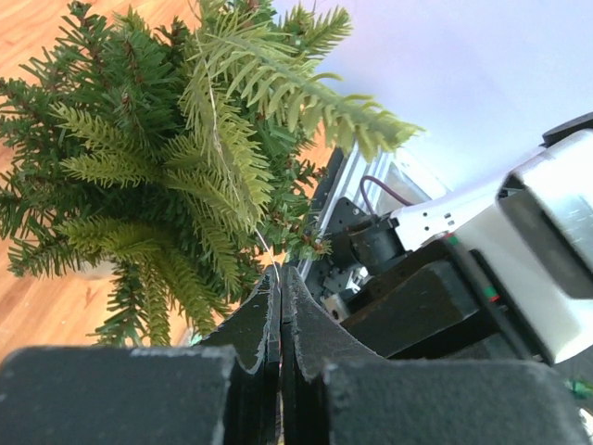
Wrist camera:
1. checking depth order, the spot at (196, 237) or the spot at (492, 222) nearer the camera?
the spot at (492, 222)
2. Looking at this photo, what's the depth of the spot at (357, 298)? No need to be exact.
about 8 inches
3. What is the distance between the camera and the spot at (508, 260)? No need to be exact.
about 6 inches
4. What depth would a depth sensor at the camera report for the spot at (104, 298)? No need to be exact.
about 18 inches
